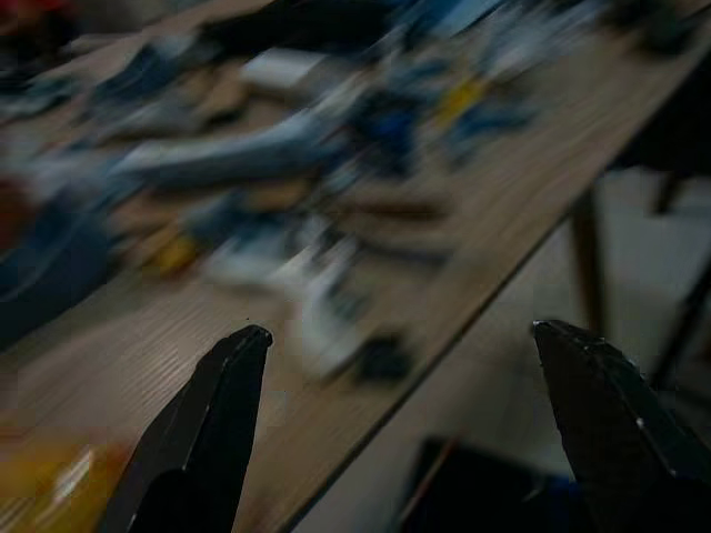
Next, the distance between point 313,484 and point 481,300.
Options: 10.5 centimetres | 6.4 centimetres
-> 10.5 centimetres
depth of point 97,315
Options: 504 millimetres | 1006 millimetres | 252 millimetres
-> 252 millimetres
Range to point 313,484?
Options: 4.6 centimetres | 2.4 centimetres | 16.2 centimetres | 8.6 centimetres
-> 16.2 centimetres
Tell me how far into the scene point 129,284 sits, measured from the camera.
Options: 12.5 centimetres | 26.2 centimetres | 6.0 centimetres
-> 26.2 centimetres
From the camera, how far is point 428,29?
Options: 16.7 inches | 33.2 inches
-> 16.7 inches
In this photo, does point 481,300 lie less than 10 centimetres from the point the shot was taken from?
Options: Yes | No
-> No
